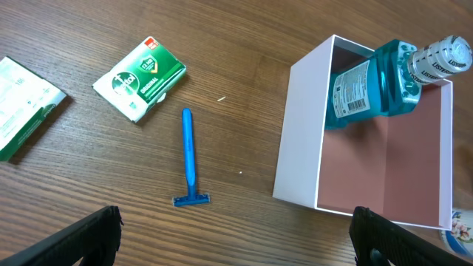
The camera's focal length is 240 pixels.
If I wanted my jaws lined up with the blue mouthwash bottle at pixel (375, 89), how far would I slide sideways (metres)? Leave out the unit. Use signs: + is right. +0.149
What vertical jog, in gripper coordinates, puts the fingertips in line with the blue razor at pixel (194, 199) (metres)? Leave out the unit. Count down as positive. +0.118
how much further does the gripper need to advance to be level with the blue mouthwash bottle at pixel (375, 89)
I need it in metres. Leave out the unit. 0.181
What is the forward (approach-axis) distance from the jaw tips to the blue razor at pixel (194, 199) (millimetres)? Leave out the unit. 145
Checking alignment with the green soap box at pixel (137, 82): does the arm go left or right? left
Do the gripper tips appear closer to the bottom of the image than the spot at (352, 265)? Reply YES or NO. NO.
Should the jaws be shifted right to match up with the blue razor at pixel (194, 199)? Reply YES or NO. NO.
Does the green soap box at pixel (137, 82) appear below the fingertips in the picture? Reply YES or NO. NO.
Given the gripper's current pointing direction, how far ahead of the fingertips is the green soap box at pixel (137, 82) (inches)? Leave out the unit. 7.3
